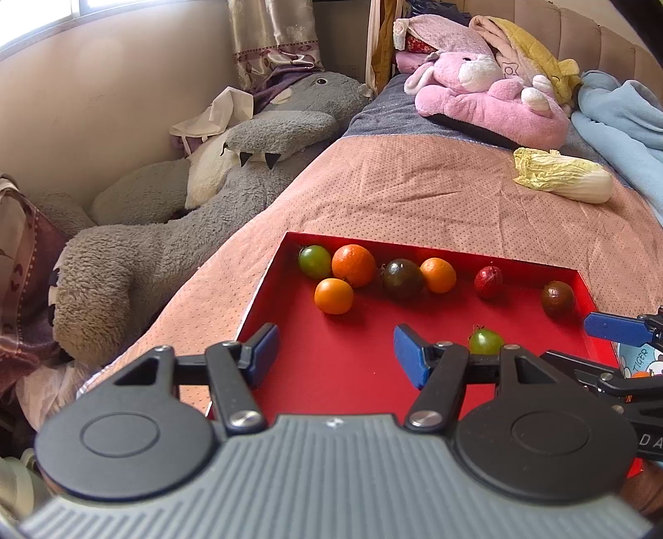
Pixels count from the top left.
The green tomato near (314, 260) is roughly 31 mm across.
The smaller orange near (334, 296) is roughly 34 mm across.
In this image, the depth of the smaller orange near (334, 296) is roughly 252 mm.
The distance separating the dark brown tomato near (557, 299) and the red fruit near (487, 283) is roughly 80 mm.
